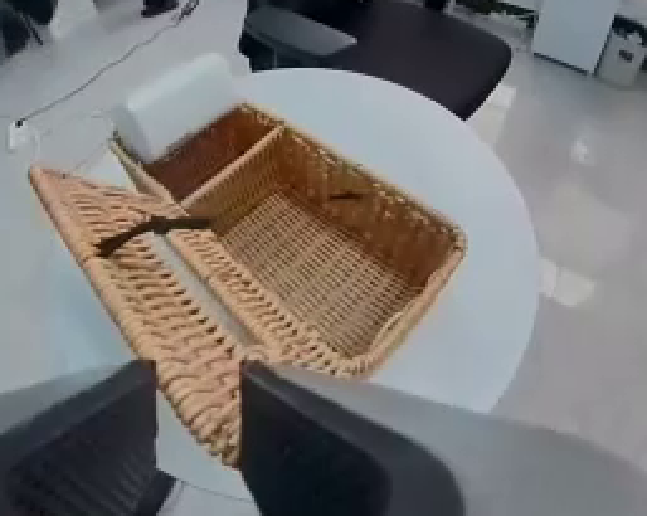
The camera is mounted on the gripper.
Q: In terms of distance from the camera, does point (1, 341) exceed point (31, 64)?
A: No
Q: Does point (341, 23) fall at a range of less than 0.63m from the camera?
A: No
Q: Need to know the nearer one: point (31, 283) or point (64, 28).
A: Point (31, 283)
Q: Judge whether point (235, 51) lies more than 0.7m away from the camera.
A: Yes
